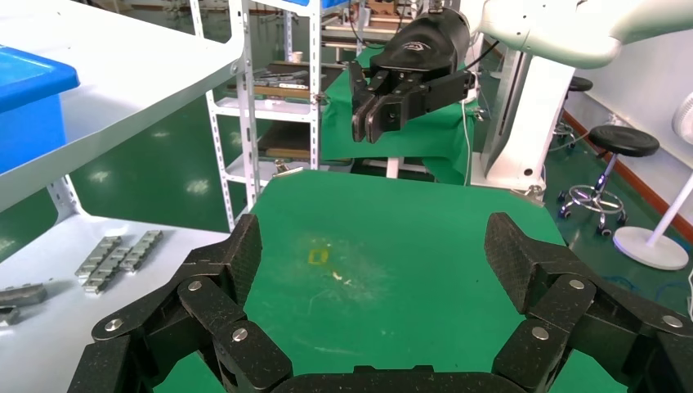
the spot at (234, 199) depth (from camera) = 2.076 m
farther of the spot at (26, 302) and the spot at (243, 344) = the spot at (26, 302)
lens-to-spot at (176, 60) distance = 0.530 m
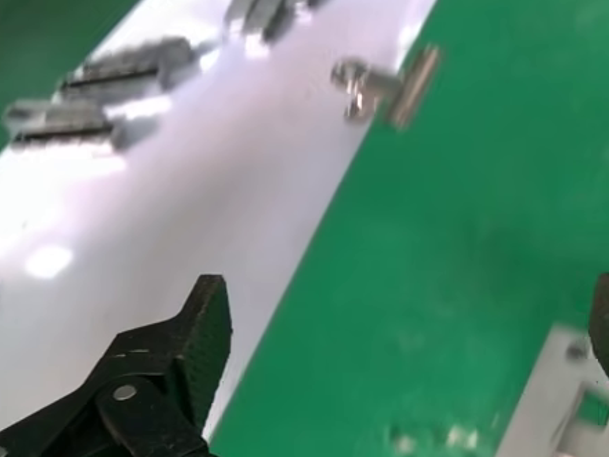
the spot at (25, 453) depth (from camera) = 0.100 m
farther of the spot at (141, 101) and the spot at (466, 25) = the spot at (141, 101)
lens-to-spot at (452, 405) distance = 0.252 m
